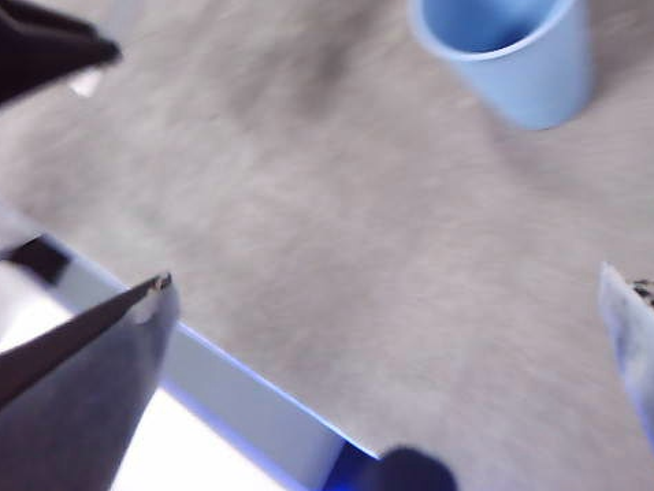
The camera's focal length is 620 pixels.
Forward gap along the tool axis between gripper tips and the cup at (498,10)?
The cup at (498,10): 0.265 metres.
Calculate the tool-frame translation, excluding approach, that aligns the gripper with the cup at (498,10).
Shift 0.063 metres right and 0.029 metres up.
